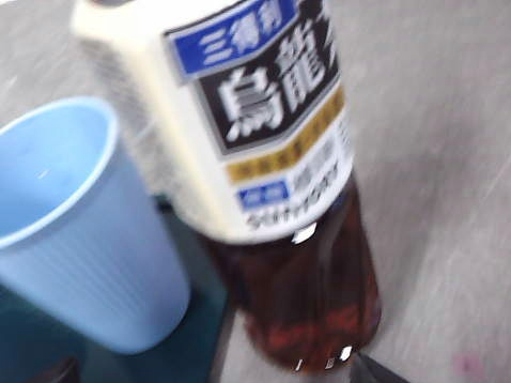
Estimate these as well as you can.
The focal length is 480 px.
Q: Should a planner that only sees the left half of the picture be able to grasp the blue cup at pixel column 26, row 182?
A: yes
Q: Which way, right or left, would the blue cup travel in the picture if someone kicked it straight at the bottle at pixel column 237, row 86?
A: right
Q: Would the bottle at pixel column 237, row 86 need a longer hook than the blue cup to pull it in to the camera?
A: no
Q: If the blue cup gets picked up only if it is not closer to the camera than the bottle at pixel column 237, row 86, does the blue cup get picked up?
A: yes
